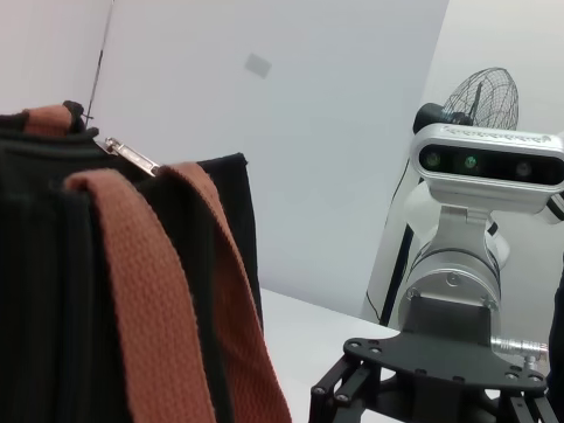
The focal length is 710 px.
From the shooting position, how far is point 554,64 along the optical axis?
200.8 cm

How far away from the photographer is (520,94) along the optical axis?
2037 mm

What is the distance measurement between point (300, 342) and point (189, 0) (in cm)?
43.3

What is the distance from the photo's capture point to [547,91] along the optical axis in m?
2.02

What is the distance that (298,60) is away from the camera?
86.1cm

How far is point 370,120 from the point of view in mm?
858

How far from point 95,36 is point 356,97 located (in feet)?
1.09

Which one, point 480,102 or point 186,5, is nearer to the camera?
point 186,5

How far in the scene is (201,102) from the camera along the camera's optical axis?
0.89m

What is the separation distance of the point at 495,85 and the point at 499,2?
22.9 centimetres

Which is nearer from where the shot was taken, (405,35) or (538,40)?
(405,35)

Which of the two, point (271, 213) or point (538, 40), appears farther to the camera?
point (538, 40)

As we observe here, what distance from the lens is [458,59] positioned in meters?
2.05

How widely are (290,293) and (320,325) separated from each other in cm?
8.1

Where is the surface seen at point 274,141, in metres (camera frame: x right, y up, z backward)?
(-0.009, 0.086, -0.883)

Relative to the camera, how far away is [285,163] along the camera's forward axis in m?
0.89

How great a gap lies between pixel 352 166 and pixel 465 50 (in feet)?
4.33

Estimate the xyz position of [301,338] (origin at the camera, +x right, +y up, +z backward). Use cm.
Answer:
(2.2, -14.2, -79.3)

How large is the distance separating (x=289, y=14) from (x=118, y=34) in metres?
0.22

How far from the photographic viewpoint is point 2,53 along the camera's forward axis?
2.384 ft

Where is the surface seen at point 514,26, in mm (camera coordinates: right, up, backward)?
(656, 523, -2007)
